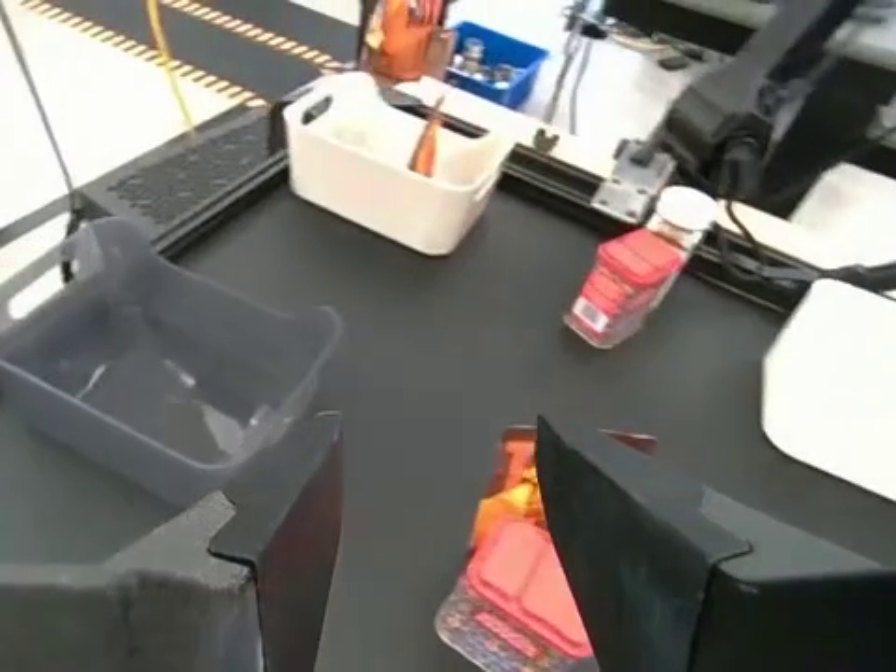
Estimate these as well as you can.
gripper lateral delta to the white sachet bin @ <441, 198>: Right by 4.2 cm
